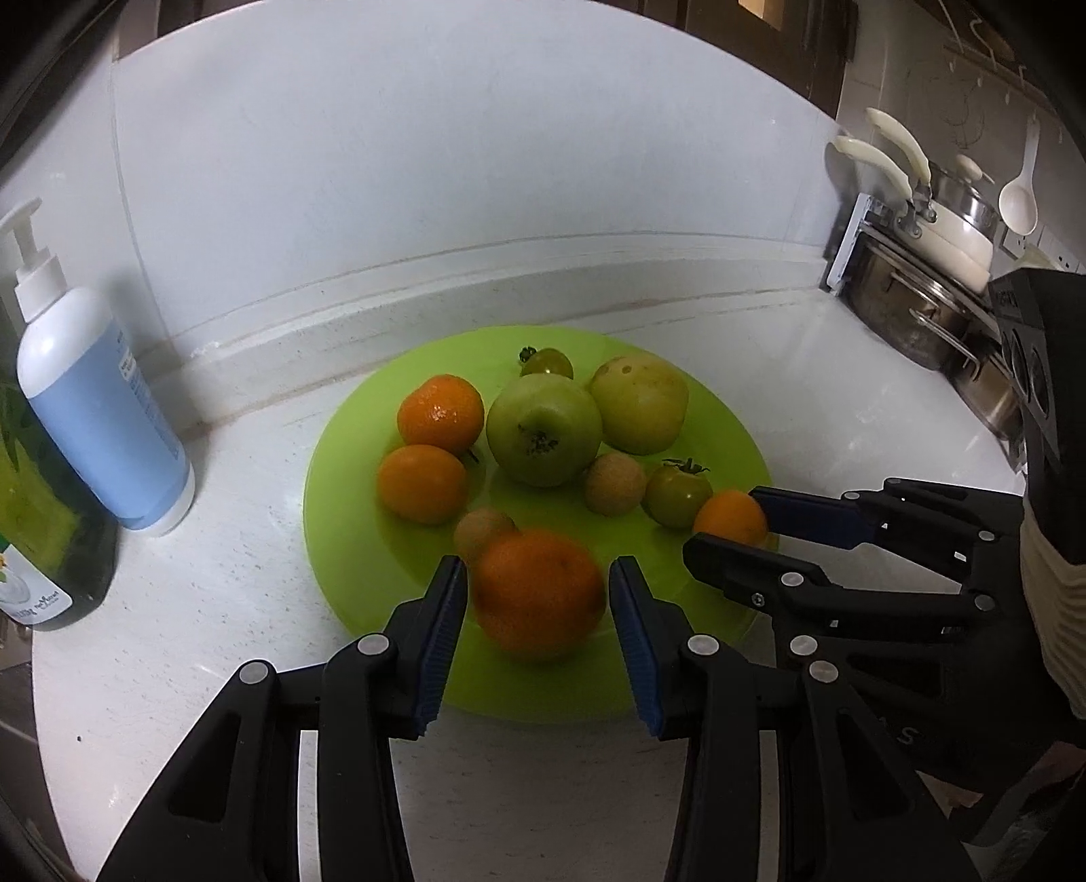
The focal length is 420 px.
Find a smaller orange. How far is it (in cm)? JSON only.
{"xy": [420, 479], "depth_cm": 15.9}
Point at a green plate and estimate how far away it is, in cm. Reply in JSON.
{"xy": [371, 562], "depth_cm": 15.0}
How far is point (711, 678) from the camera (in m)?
0.07
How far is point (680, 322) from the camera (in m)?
0.32
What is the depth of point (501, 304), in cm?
27.1
